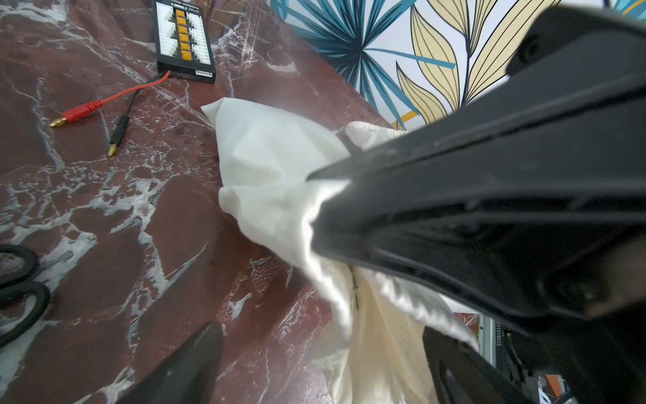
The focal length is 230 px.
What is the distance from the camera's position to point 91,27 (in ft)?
0.929

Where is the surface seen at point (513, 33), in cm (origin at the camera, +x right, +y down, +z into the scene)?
(32.8, -27.1, 38.8)

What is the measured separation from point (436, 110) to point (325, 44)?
0.307 m

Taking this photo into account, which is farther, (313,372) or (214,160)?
(214,160)

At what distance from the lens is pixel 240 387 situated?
0.194 metres

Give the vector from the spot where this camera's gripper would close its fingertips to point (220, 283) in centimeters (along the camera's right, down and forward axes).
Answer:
(-10.0, 2.6, 12.7)

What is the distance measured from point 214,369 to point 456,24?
572 millimetres

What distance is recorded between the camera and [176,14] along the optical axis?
33.3 cm

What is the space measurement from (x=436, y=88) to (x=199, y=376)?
0.581m

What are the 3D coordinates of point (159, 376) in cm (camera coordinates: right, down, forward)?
(-4.7, 4.7, 6.5)

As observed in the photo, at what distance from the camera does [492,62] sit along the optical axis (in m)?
0.422

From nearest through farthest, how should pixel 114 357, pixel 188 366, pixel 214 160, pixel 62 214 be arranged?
pixel 188 366 → pixel 114 357 → pixel 62 214 → pixel 214 160

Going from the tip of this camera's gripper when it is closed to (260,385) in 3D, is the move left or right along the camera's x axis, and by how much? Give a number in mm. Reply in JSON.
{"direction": "left", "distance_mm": 56}

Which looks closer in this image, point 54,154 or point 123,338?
point 123,338

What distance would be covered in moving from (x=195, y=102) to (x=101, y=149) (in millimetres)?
120

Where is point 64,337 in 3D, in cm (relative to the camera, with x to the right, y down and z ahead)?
(-18.6, 9.2, 16.2)

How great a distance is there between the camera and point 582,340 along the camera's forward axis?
61mm

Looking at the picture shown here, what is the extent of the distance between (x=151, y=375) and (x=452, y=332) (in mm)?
95

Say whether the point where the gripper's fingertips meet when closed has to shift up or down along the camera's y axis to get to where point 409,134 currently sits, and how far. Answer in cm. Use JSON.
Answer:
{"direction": "up", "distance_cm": 6.5}

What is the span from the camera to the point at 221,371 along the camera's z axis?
0.193m

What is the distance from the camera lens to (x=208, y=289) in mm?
216

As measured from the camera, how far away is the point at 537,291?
0.203ft

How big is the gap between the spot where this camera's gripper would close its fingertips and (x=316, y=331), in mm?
168

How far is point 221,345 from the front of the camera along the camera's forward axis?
96 mm

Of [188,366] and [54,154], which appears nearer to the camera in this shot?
[188,366]

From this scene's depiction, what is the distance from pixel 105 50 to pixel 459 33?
1.822 feet

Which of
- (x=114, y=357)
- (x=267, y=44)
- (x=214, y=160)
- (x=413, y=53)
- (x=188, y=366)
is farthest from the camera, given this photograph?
(x=413, y=53)
